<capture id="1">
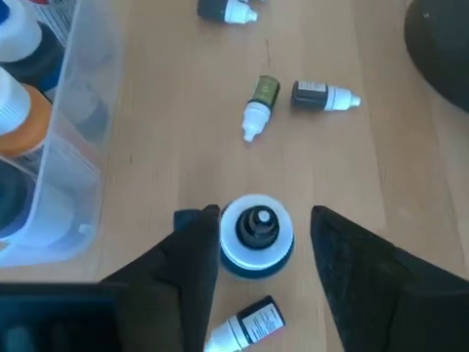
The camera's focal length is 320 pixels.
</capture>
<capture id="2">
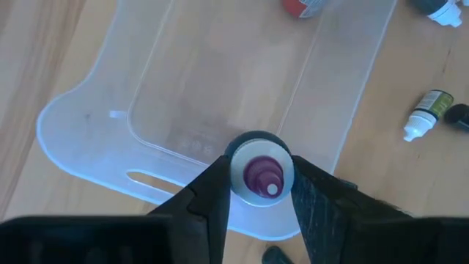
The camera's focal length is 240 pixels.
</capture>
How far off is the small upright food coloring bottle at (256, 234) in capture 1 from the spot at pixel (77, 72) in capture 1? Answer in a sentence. A string stretched from the spot at pixel (77, 72) in capture 1 to the small upright food coloring bottle at (256, 234) in capture 1 would measure 140 millimetres.
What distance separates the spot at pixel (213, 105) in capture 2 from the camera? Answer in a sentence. The distance between the camera and the spot at pixel (213, 105) in capture 2 comes out to 190 millimetres.
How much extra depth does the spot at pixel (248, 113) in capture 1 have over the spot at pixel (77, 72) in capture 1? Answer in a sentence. The front-to-back separation from the spot at pixel (77, 72) in capture 1 back to the spot at pixel (248, 113) in capture 1 is 44 millimetres.
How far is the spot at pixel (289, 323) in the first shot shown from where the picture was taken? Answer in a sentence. Judging by eye, the spot at pixel (289, 323) in the first shot shown is 190 millimetres from the camera.
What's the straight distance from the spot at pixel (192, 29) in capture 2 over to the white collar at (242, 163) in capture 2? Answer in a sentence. The Euclidean distance from the spot at pixel (192, 29) in capture 2 to the white collar at (242, 163) in capture 2 measures 136 millimetres.
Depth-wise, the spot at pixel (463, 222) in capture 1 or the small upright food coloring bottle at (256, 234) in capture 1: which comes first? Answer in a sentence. Looking at the spot at pixel (463, 222) in capture 1 and the small upright food coloring bottle at (256, 234) in capture 1, what sits nearer the lens is the small upright food coloring bottle at (256, 234) in capture 1.
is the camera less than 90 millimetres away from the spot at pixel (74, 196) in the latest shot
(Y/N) N
